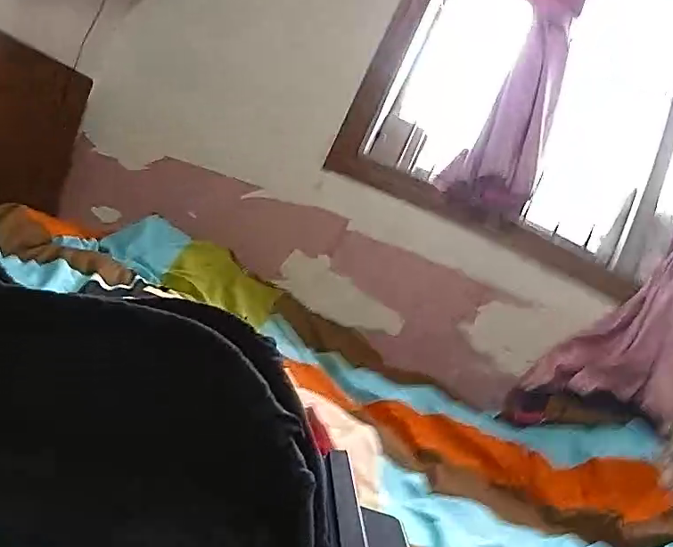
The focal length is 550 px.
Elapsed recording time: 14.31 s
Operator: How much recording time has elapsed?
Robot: The elapsed recording time is 14.31 s.
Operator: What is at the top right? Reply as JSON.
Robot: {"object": "window"}
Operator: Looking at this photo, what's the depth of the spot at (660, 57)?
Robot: 1.42 m
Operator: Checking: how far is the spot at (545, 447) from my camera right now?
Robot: 1.14 m
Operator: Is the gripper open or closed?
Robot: Can't tell; no jaws are clearly visible
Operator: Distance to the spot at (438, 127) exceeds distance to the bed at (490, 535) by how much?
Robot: 0.82 m
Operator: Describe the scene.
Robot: A tilted view of a room shows a bed with a colourful striped cover beside a wall with peeling pink and off-white paint. A bright window with pinkish-purple curtains is at the upper right. A large black fabric-like object fills the lower left.
